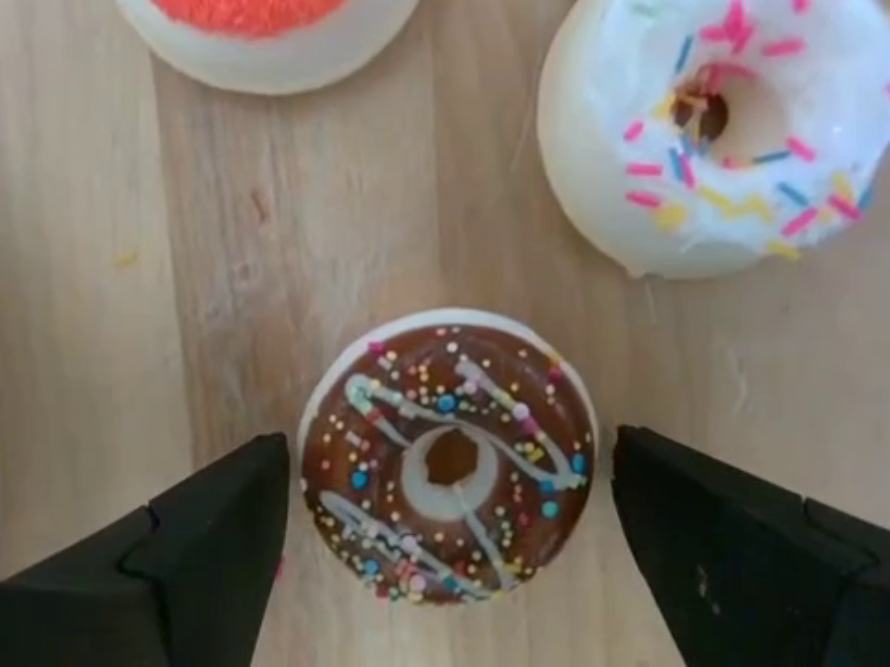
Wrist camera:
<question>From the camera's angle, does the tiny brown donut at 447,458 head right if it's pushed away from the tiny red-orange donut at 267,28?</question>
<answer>yes</answer>
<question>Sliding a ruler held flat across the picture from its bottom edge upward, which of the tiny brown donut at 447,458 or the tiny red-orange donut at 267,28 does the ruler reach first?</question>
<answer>the tiny brown donut</answer>
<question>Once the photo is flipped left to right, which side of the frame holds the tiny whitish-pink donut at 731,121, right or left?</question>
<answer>left</answer>
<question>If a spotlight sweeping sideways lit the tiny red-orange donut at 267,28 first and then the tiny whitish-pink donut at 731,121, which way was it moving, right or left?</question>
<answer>right</answer>
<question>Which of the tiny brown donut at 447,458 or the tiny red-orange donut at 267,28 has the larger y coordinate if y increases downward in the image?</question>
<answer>the tiny brown donut</answer>
